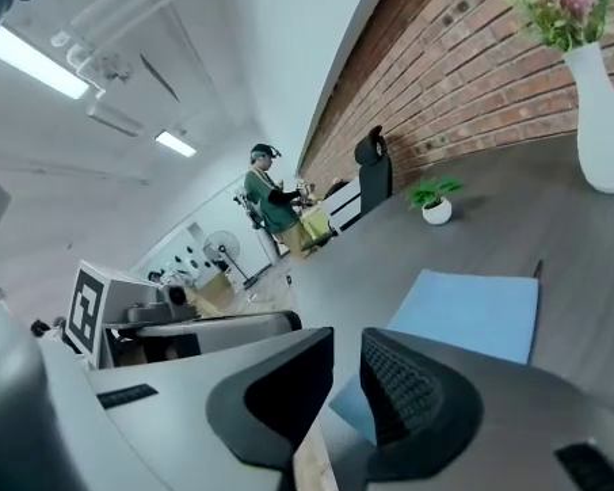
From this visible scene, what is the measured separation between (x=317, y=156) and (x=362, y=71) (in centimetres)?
162.2

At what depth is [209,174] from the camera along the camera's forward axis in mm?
4132

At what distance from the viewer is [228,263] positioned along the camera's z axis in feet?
14.895

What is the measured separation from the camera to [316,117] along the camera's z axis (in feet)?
4.758

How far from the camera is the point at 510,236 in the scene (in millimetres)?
205

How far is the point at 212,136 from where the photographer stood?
3871 millimetres

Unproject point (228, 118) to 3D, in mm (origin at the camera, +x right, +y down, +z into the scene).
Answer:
(-1634, -2419, 3593)

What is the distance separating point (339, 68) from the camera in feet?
2.745

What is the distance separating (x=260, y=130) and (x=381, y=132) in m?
3.790

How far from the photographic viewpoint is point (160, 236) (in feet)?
13.979

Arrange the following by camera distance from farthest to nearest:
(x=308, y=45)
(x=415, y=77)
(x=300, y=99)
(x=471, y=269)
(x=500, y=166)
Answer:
(x=300, y=99)
(x=308, y=45)
(x=415, y=77)
(x=500, y=166)
(x=471, y=269)

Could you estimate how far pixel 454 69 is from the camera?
410 mm

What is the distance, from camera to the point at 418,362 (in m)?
0.064

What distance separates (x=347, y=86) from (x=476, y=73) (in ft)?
2.600

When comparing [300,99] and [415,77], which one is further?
[300,99]

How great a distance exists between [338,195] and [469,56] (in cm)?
111.8

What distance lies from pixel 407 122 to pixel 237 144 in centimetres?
412.3

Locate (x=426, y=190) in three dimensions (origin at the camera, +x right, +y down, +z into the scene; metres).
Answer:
(0.232, -0.108, 0.348)

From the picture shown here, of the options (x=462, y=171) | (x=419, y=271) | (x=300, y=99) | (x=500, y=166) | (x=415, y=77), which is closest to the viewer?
(x=419, y=271)

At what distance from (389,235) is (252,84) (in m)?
2.915

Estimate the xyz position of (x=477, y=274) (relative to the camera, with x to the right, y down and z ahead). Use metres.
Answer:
(0.220, 0.043, 0.210)

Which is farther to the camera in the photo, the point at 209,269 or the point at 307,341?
the point at 209,269

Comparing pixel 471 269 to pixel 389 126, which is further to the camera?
pixel 389 126
